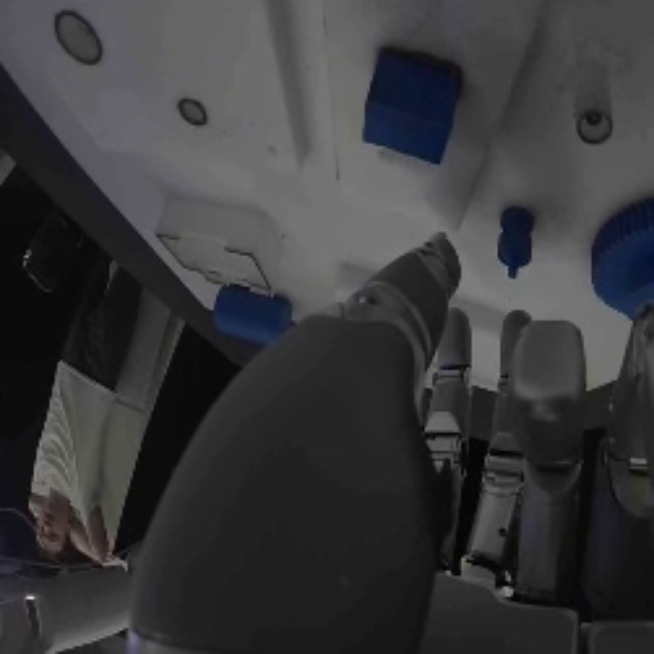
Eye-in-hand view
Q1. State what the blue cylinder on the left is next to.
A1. The blue cylinder is next to a pale raised piece with a dark outline on the white surface.

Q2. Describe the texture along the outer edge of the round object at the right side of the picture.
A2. ridged, like gear teeth

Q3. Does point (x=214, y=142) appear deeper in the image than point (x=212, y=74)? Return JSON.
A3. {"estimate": true}

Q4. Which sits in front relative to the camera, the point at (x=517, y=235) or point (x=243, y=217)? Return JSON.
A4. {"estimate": "point at (x=517, y=235)"}

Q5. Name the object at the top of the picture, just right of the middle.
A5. a blue block

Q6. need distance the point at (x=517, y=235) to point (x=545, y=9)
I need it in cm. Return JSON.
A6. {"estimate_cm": 7.1}

